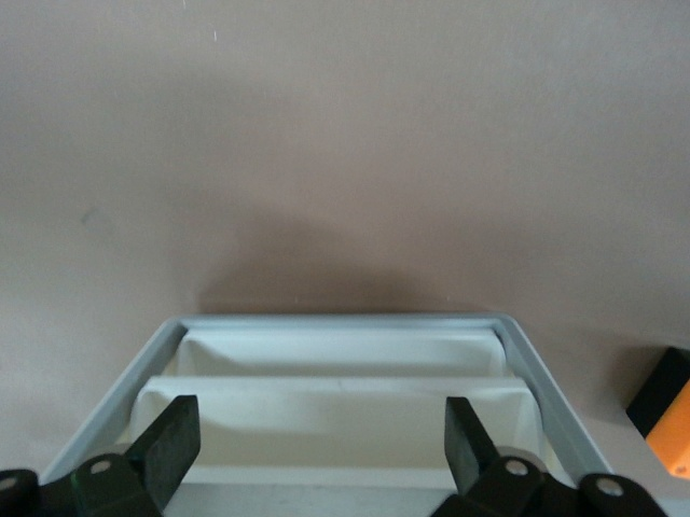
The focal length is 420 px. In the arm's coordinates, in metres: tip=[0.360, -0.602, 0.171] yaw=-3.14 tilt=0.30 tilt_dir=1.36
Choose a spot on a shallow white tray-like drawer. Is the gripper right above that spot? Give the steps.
Shallow white tray-like drawer: pixel (335, 402)
Spot straight below the gripper: (349, 257)
Offset right in the picture: about -0.004 m
Offset up in the picture: about -0.067 m
Picture right, in the arm's axes = (cos(yaw), sin(yaw)) = (cos(-3.14), sin(-3.14)) = (-1.000, -0.002)
Picture up, in the arm's axes = (-sin(yaw), cos(yaw)) = (0.002, -1.000)
Move = offset right * picture right + offset up * picture up = -0.004 * (-1.000, -0.002) + (-0.067) * (0.002, -1.000) = (0.004, 0.067) m
Goal = tip + move = (0.360, -0.602) + (0.004, 0.067) = (0.364, -0.535) m
Length of the move = sqrt(0.004^2 + 0.067^2) = 0.067 m
Lined up (within 0.02 m)? 0.067 >= 0.02, so no
